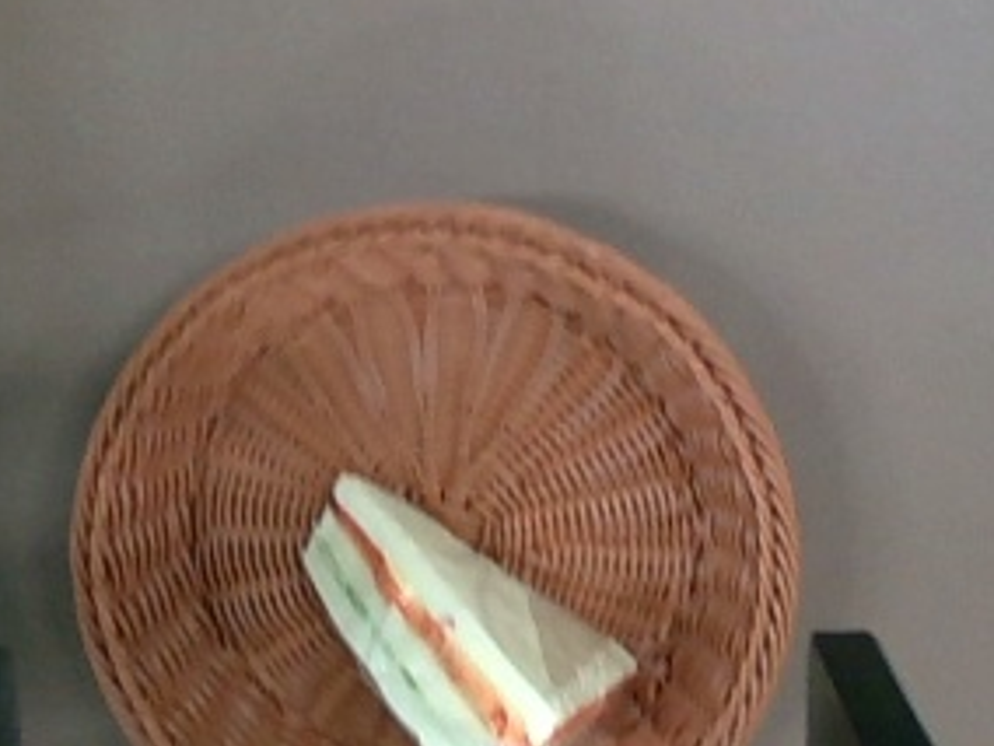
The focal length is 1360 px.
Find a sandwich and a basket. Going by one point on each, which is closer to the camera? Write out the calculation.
Sandwich: at (449, 642), depth ≈ 51.4 cm
Basket: at (236, 436), depth ≈ 58.4 cm
Compare the depths: 51.4 < 58.4
Closer to the camera: sandwich
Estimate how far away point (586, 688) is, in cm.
52.0
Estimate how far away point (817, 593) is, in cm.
60.5
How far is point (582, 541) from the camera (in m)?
0.587
